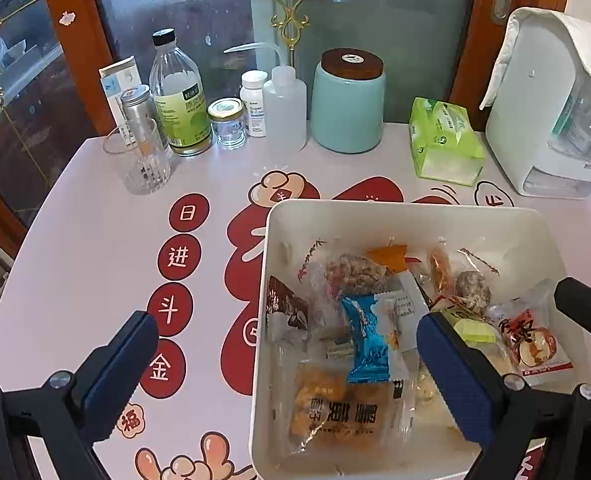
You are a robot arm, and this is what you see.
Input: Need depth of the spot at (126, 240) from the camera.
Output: 0.368 meters.
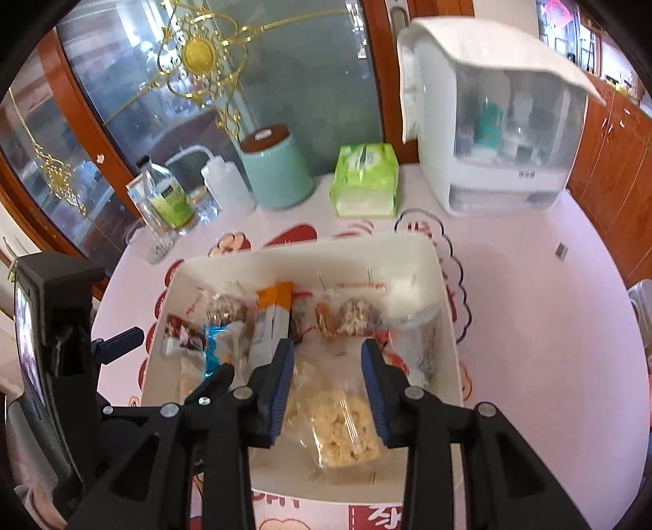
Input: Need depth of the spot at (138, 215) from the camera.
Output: 0.539 meters.
